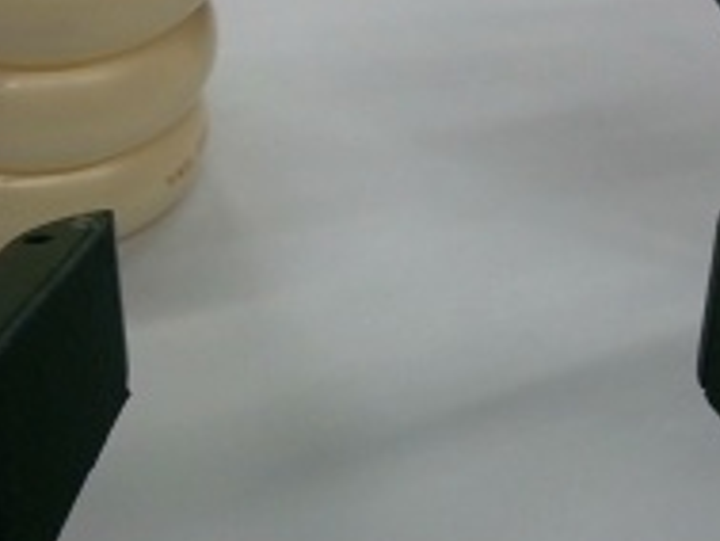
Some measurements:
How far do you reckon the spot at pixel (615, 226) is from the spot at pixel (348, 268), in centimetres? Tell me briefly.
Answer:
Best guess: 10.5 centimeters.
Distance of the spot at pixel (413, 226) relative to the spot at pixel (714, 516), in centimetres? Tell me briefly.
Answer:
They're about 12.1 centimeters apart.
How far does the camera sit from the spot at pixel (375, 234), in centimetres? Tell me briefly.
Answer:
The depth is 27.0 centimeters.
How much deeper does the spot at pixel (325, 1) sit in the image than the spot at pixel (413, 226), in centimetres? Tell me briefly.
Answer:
Roughly 8.9 centimeters farther from the camera.
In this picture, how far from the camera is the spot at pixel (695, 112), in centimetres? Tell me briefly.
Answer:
36.6 centimeters or so.
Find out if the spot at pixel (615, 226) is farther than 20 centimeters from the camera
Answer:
Yes.
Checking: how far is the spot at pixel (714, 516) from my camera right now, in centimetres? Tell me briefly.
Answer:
It's roughly 22.6 centimeters from the lens.
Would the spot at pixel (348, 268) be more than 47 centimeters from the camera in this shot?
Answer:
No.
